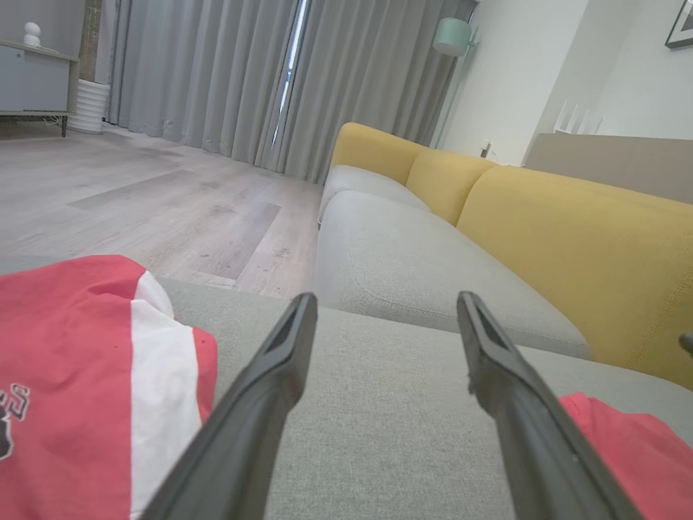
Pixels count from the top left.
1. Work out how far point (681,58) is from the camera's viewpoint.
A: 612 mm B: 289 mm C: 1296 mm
C
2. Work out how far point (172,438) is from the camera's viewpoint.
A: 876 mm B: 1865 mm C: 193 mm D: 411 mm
C
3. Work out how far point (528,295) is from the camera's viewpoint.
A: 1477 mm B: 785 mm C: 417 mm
B
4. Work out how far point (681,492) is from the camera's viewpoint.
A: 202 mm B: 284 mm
A
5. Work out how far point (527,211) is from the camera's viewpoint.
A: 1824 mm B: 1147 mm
B
